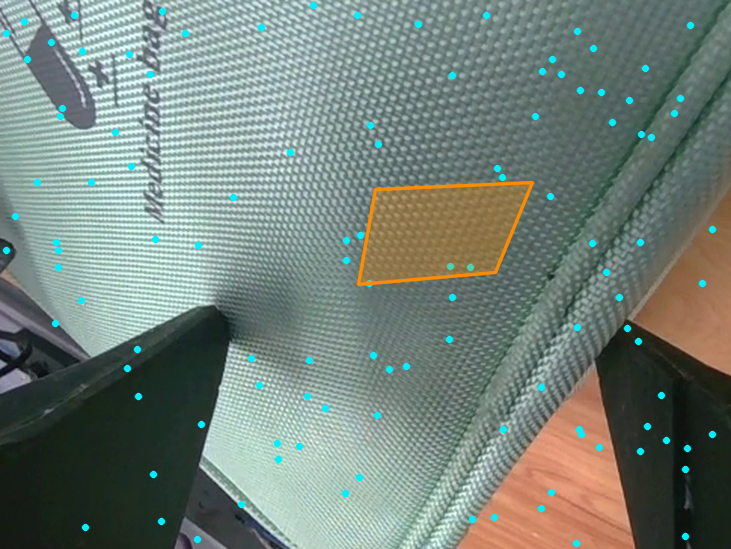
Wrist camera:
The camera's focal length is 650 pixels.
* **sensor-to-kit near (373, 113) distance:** 0.10 meters
